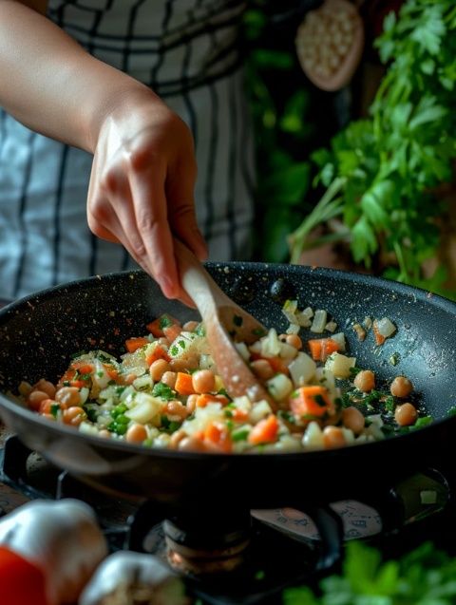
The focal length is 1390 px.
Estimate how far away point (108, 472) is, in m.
0.79
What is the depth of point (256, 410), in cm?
86.0
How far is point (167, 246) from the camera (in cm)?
91.2
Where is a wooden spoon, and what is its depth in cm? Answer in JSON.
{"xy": [223, 328], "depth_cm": 90.7}
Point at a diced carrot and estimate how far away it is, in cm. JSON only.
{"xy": [311, 401], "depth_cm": 85.8}
